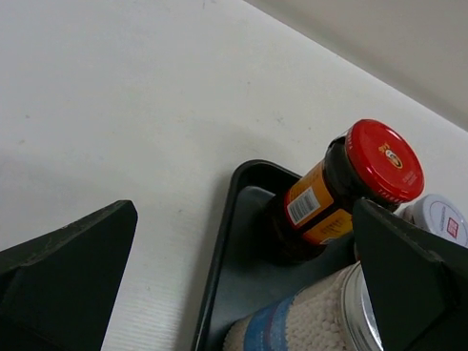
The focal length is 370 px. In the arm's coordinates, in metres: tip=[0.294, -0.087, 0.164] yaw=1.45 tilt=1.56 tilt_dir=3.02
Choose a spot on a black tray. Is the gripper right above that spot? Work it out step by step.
Black tray: pixel (245, 283)
Spot straight below the gripper: (136, 314)
Offset right in the image ≈ 0.082 m
Offset up in the image ≈ 0.037 m
Image right, in the arm's axes = (cos(yaw), sin(yaw)) = (cos(1.45), sin(1.45)) = (0.121, 0.993)
Image up, in the arm's axes = (-sin(yaw), cos(yaw)) = (-0.993, 0.121)
Move = offset right · image right + offset up · image up = 0.082 · (0.121, 0.993) + 0.037 · (-0.993, 0.121) = (-0.027, 0.086) m
Target = tip + move = (0.294, -0.087) + (-0.027, 0.086) = (0.267, -0.001) m
Distance to move = √((-0.027)² + 0.086²) = 0.090 m
Lined up (within 0.02 m)? 0.090 ≥ 0.02, so no
